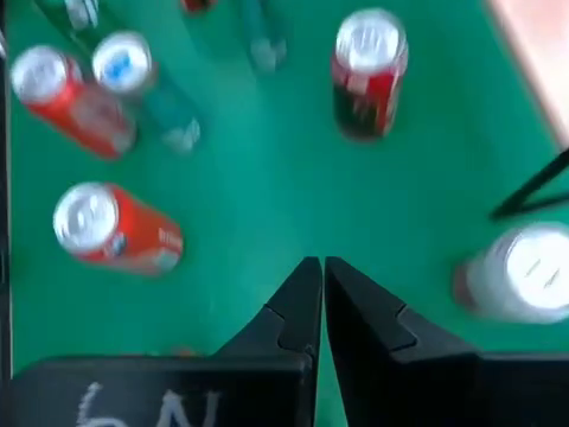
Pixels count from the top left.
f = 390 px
Query: Of the spot at pixel (494,80) and the spot at pixel (230,32), which is a longer way from the camera?
a: the spot at pixel (230,32) b: the spot at pixel (494,80)
Result: a
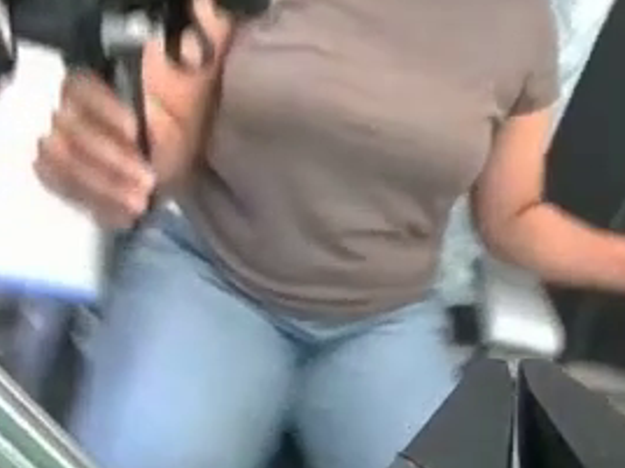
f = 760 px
Query: Of the spot at pixel (479,413) and the spot at pixel (416,10), which is a longer way from the camera?
a: the spot at pixel (479,413) b: the spot at pixel (416,10)
Result: b
